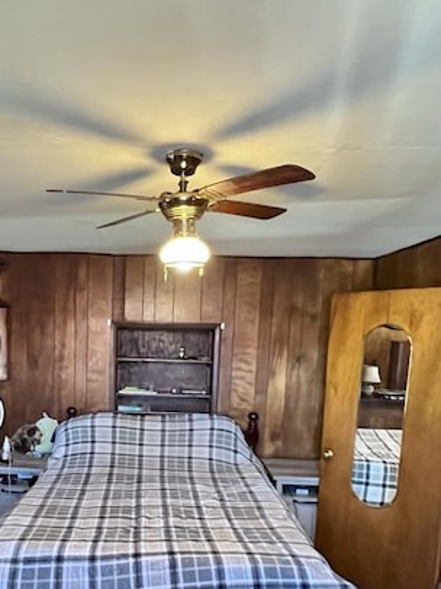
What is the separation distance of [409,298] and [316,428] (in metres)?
1.37

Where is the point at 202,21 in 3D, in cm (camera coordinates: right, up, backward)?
(-5, 55, -128)

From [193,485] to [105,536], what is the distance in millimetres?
996

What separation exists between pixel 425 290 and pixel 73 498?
7.62 ft

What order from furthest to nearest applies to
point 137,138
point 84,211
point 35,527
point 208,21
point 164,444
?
1. point 164,444
2. point 84,211
3. point 35,527
4. point 137,138
5. point 208,21

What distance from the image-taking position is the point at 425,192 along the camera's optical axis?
2700mm

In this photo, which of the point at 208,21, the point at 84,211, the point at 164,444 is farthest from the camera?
the point at 164,444

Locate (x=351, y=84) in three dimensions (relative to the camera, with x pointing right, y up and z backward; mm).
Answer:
(320, 515, -1610)

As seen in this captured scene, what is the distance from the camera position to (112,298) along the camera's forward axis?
421cm

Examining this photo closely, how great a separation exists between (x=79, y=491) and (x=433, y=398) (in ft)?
6.90

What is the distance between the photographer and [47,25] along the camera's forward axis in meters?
1.27

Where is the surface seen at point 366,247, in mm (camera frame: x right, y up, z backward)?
(959, 274, -4059)

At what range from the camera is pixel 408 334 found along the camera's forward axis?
3500mm

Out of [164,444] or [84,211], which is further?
[164,444]

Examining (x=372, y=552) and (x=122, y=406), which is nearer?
(x=372, y=552)

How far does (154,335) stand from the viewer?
14.6 feet

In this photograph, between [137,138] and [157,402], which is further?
[157,402]

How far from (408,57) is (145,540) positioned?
195 centimetres

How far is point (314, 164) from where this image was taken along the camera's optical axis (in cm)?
228

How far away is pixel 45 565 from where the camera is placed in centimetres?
198

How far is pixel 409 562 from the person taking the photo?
323cm

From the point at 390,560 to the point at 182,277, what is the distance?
2.41 m

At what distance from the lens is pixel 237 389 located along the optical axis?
14.0 feet
